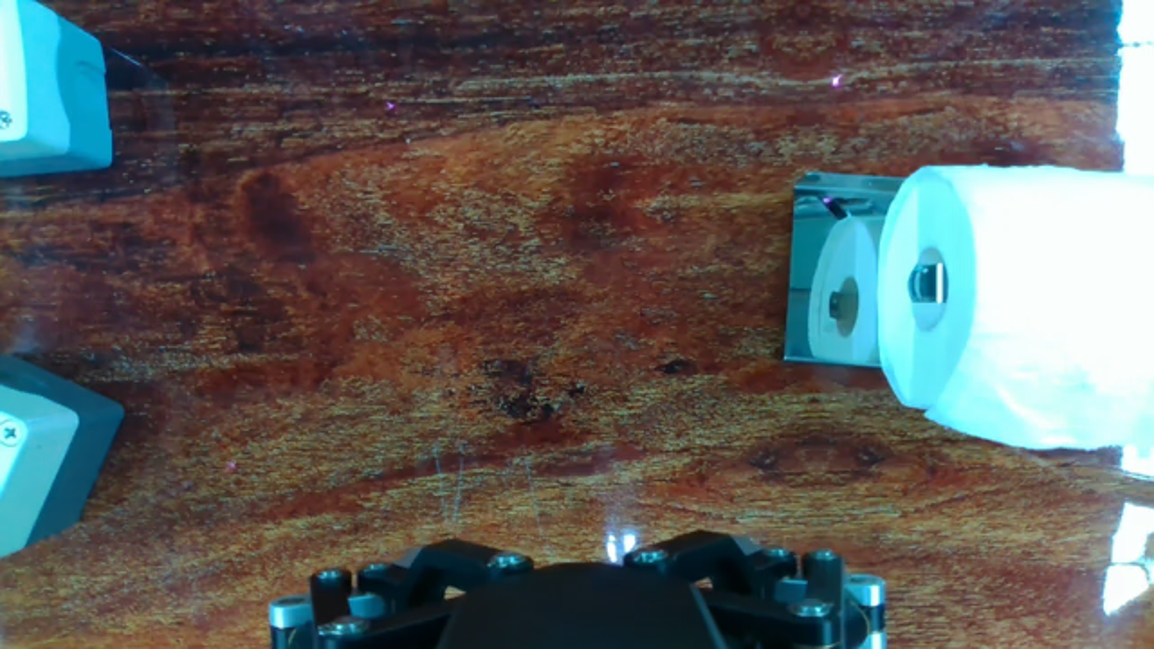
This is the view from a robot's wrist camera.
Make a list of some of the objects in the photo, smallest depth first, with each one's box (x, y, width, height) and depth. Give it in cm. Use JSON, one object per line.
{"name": "white toilet paper roll", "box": [878, 168, 276, 281], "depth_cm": 32.8}
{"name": "white plastic box", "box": [0, 0, 114, 177], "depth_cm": 38.7}
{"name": "metal toilet paper holder", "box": [784, 171, 161, 197], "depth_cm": 43.8}
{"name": "white toilet paper roll", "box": [808, 216, 76, 148], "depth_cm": 44.0}

